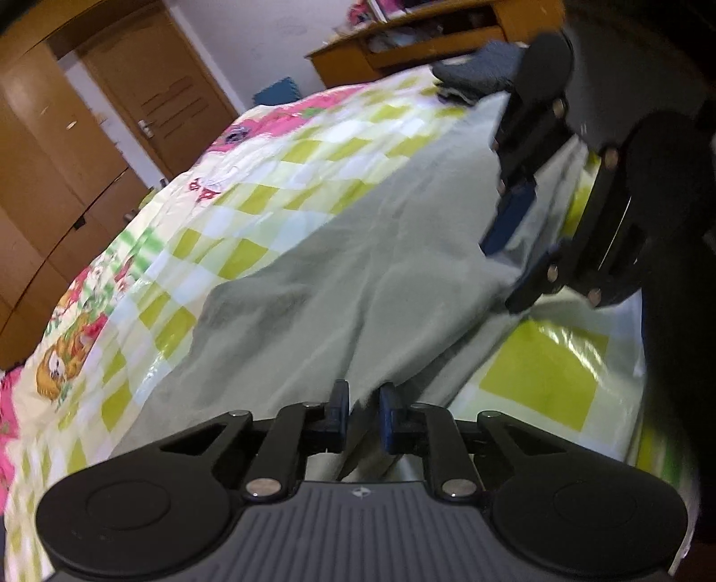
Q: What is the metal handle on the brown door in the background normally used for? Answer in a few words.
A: Opening and closing the door
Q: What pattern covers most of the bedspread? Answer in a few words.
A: Green and white checks
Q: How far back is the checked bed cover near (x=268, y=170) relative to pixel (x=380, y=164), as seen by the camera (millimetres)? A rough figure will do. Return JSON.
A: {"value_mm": 149}
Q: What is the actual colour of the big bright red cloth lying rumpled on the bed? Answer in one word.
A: Grey
